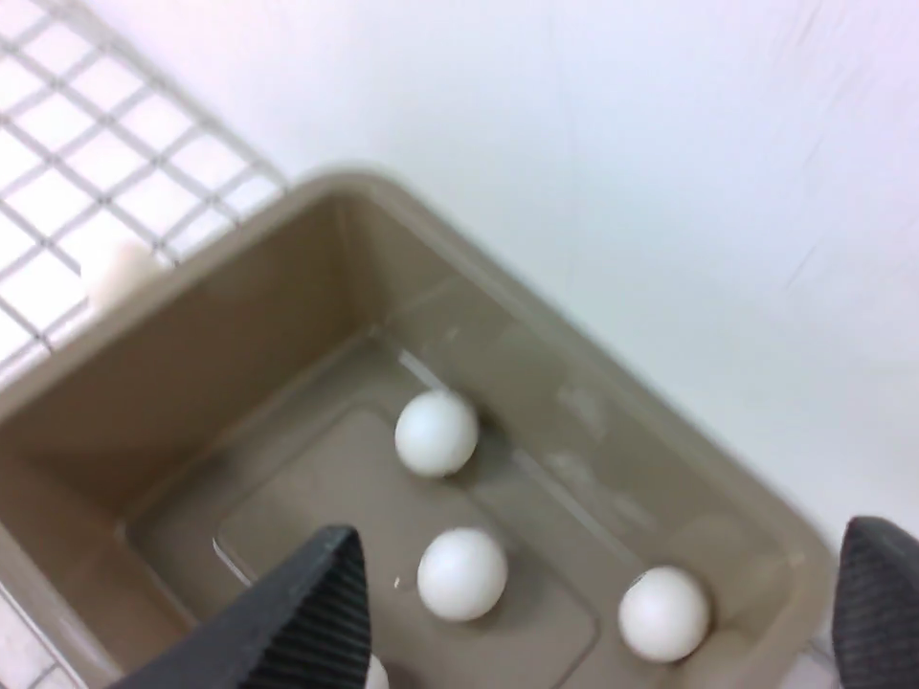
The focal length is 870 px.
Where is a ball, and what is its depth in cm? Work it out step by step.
Position in the image: (464, 566)
Endpoints: (462, 528), (462, 621)
Size in pixels = 621 − 528 = 93 px
Real size ≈ 3.8 cm
Distance from the camera = focal length × real size / size in pixels = 870 × 3.8 / 93 = 35.5 cm
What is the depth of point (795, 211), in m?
0.257
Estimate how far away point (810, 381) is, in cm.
30.8
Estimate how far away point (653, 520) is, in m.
0.405
